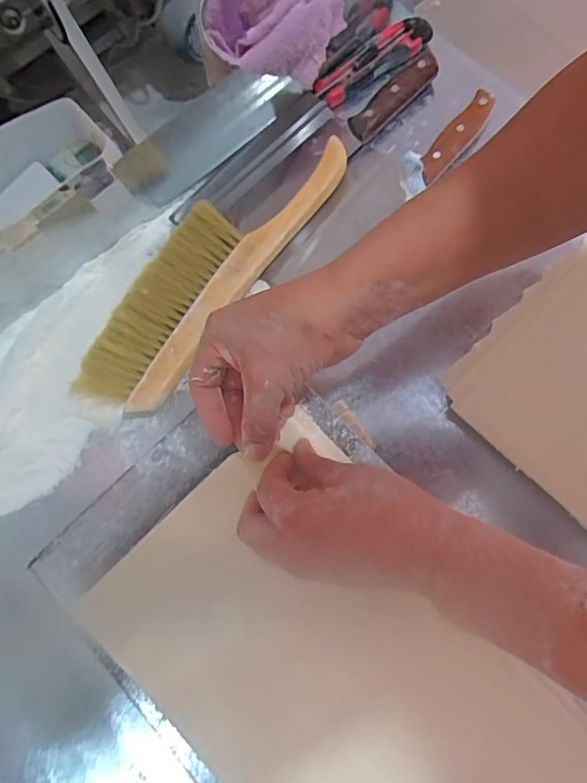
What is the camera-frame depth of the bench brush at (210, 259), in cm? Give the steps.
Opposite edges: (334, 135), (117, 404)
True size across the view ≈ 34.0 cm
Size in pixels = √((334 − 117)² + (404 − 135)²) = 346 px
Focal length ≈ 480 px
Distance from the camera = focal length × true size / size in pixels = 480 × 34.0 / 346 = 47.2 cm
